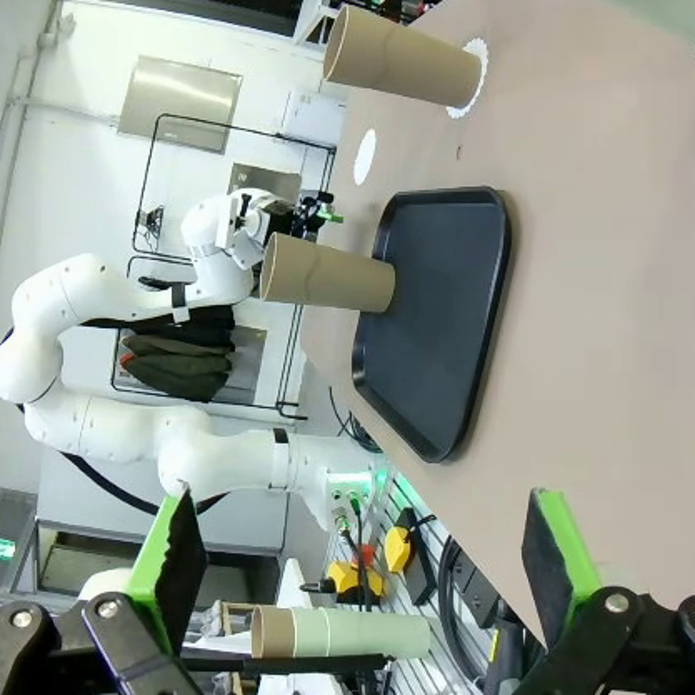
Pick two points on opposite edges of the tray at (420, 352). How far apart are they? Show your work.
Physical span ≈ 26.6 cm
Edge pixels: (402, 436), (454, 188)
Apparent span = √((454 - 402)² + (436 - 188)²) = 253 px
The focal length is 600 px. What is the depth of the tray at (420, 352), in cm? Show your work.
Distance from the camera = focal length · physical span / apparent span = 600 · 26.6 / 253 = 63.1 cm
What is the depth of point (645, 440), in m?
0.322
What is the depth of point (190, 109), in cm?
407.1
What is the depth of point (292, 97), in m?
4.146
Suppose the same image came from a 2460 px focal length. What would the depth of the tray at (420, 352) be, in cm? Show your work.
Distance from the camera = focal length · physical span / apparent span = 2460 · 26.6 / 253 = 258.6 cm
